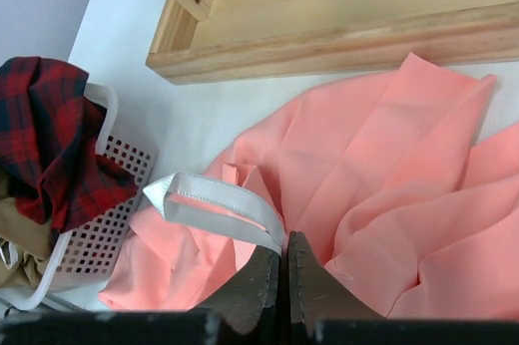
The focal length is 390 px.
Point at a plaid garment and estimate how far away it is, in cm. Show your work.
Position in the image: (32, 119)
Edges: (1, 166), (105, 109)
Apparent size = √((105 - 1)² + (166 - 109)²) = 119 px
Physical size ≈ 11.3 cm
Depth = focal length × physical size / apparent size = 390 × 11.3 / 119 = 37.0 cm
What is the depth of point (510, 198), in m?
0.26
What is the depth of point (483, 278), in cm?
25.0
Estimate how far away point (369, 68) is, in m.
0.38
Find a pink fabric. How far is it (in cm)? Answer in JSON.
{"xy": [435, 225], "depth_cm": 28.6}
